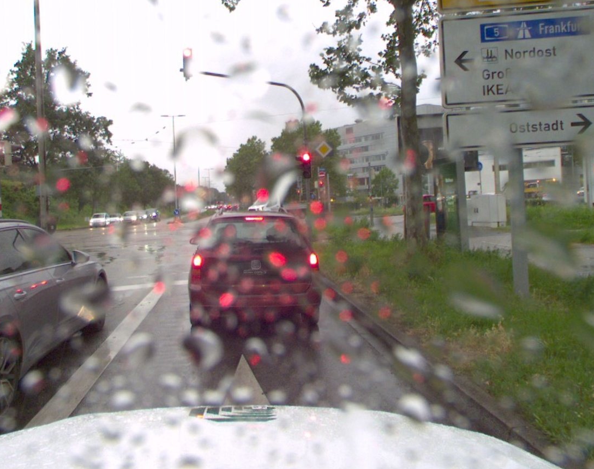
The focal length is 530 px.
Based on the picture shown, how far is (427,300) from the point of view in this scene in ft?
23.4

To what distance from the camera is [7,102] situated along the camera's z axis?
60.3 m

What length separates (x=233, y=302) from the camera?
6141 millimetres

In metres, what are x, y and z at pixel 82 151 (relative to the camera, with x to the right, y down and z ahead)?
(-27.72, -10.41, 64.15)

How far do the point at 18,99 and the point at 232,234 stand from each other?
213 feet

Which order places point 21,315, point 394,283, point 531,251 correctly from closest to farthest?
1. point 21,315
2. point 394,283
3. point 531,251

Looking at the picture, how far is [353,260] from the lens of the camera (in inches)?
391

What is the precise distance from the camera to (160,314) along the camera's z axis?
6850 mm

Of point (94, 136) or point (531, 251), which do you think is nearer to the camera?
point (531, 251)

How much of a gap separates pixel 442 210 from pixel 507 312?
1.45 meters

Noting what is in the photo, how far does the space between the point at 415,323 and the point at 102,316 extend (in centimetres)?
411

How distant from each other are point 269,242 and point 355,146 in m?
2.06

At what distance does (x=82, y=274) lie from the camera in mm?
5714

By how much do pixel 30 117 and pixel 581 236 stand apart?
54537mm

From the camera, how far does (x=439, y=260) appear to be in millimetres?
10542

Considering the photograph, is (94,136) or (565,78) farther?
(94,136)

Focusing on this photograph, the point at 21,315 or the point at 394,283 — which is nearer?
the point at 21,315

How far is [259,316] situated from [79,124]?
6544 cm

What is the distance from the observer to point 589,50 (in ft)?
23.1

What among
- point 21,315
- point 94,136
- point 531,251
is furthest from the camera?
point 94,136

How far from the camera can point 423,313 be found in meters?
7.34

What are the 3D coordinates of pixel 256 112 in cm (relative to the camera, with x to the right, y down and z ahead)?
(-137, -382, 1649)

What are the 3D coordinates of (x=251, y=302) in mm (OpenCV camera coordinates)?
(-560, 779, 6161)
